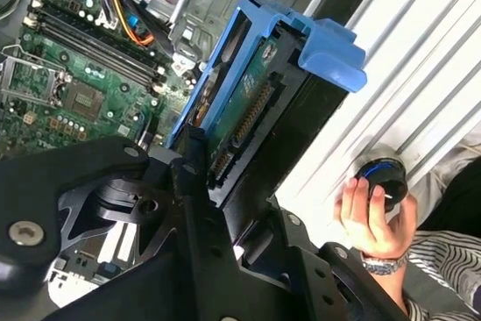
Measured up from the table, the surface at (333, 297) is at 361 mm.
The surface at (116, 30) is 23 mm above the table.
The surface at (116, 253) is 106 mm above the table.
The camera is 419 mm above the table.
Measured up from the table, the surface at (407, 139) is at 0 mm.
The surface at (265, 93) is 308 mm above the table.
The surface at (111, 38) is 23 mm above the table.
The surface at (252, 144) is 309 mm above the table.
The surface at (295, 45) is 307 mm above the table.
